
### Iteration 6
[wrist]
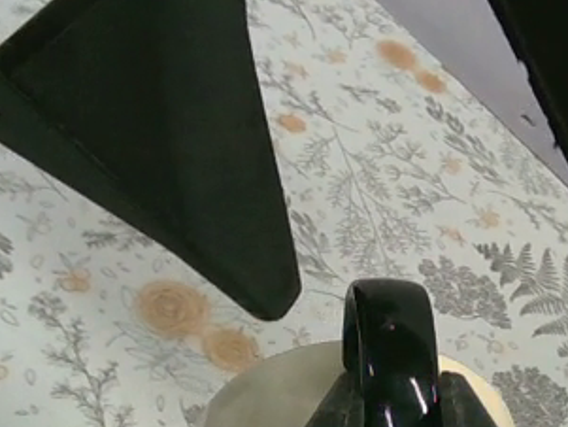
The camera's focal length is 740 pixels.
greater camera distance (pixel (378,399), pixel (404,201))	pixel (404,201)
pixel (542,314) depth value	50.6 cm
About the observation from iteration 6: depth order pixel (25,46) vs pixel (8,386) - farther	pixel (8,386)

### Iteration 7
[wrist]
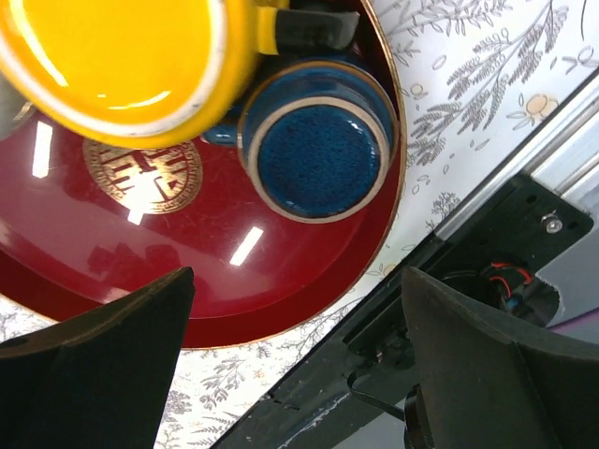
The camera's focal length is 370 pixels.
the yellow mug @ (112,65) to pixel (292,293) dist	20.7 cm
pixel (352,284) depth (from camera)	24.3 cm
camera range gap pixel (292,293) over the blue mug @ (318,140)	15.6 cm
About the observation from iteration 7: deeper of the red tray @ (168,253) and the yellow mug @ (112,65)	the red tray

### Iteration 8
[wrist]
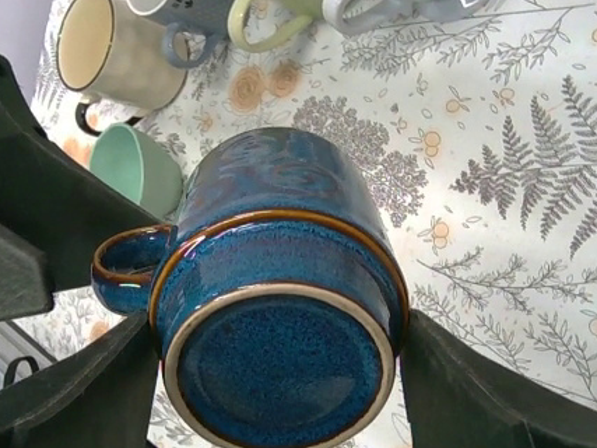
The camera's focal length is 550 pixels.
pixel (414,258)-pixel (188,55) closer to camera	pixel (414,258)
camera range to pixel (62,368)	9.7 cm
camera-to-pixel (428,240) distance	35.8 cm
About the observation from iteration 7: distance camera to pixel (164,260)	26.8 cm
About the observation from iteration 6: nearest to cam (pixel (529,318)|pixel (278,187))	pixel (278,187)
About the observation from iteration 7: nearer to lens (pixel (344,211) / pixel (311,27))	pixel (311,27)
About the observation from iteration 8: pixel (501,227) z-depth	33.1 cm
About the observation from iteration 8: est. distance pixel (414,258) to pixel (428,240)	1.5 cm
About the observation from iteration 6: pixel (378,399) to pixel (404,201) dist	43.3 cm
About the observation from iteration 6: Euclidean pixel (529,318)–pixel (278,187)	37.4 cm
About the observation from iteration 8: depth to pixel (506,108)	33.6 cm
